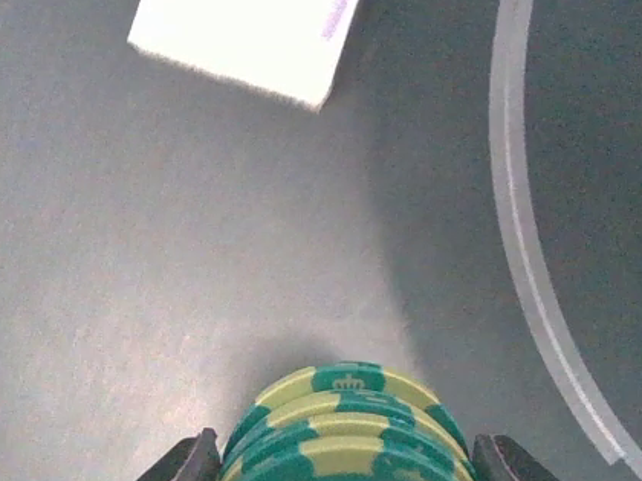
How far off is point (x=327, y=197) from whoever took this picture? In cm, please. 21.1 centimeters
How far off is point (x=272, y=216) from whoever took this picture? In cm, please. 21.2 centimeters
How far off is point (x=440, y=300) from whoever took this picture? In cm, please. 21.0 centimeters
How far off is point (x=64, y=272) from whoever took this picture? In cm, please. 21.4 centimeters
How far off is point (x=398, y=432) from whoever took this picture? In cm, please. 7.7 centimeters
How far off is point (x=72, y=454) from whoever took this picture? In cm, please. 21.6 centimeters
